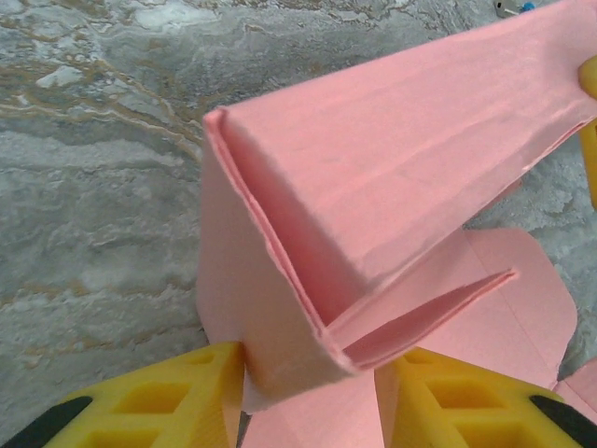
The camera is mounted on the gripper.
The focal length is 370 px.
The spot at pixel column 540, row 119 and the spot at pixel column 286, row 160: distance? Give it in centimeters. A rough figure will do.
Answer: ~7 cm
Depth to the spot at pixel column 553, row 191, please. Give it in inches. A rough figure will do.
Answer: ~10 in
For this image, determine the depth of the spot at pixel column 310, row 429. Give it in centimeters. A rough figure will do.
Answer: ~14 cm
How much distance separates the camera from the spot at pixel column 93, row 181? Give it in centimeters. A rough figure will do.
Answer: ~14 cm
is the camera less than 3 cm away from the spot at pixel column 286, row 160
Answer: no
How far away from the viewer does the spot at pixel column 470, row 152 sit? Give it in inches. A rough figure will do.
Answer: ~3 in
